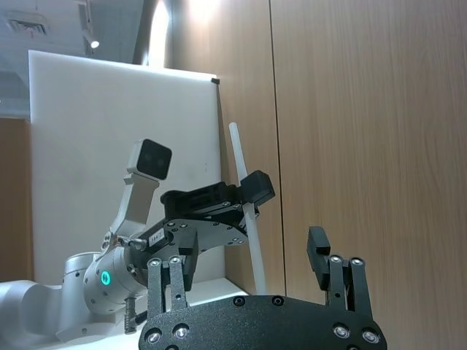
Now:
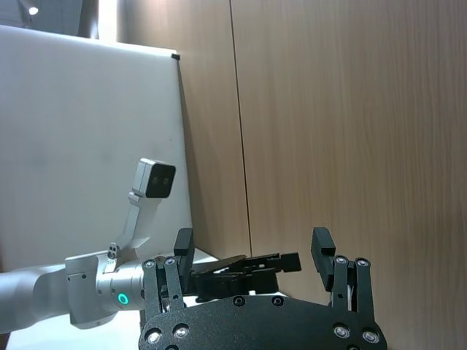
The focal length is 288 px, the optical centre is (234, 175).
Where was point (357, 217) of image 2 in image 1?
[417, 267]
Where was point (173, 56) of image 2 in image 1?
[213, 80]
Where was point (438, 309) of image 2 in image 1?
out of view
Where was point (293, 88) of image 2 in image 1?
[338, 111]
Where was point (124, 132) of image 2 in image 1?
hidden
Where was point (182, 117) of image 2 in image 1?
[219, 141]
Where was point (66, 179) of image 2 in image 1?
[101, 200]
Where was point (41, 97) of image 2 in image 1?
[85, 119]
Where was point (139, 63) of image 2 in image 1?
[179, 87]
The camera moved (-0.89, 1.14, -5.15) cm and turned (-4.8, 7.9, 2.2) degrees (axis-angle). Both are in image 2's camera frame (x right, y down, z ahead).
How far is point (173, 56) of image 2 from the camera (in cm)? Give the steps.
Match in image 1: (213, 80)
Lens distortion: small
Without the rotation = (213, 80) rotated by (4.8, -7.9, -2.2) degrees = (167, 52)
Disparity in x = 167 - 173 = -6 px, too small to triangulate
Estimated depth ≈ 95.4 cm
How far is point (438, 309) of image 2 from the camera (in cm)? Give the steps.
Match in image 1: out of view, so can't triangulate
Estimated depth ≈ 36.4 cm
